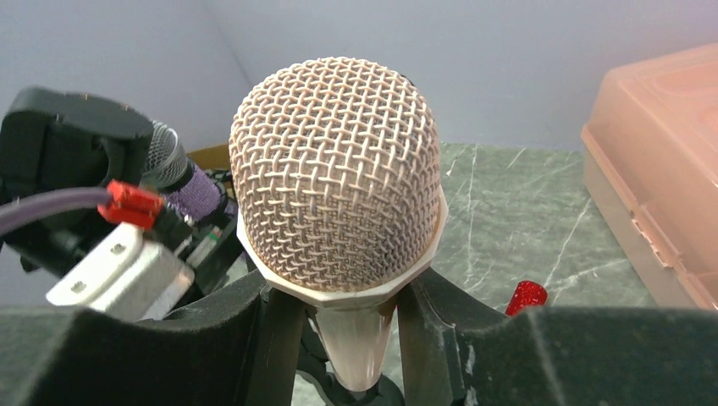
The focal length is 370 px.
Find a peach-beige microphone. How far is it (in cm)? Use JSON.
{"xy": [335, 139], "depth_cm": 6.8}
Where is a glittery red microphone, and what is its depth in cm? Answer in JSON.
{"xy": [529, 293], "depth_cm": 48.1}
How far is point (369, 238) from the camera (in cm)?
7.3
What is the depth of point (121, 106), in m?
0.234
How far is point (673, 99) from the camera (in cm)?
40.8
